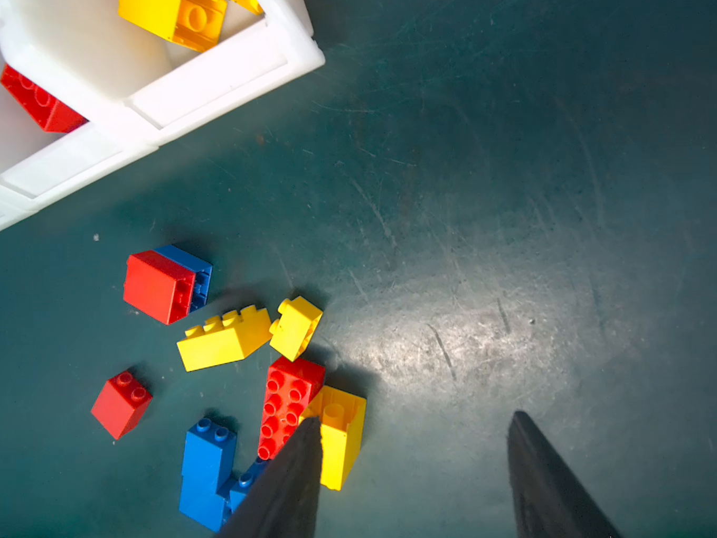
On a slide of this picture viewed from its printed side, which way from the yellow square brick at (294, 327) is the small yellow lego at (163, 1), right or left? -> left
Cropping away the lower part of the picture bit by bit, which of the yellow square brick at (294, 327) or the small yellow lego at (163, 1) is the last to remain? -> the small yellow lego
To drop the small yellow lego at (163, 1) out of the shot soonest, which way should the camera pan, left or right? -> right
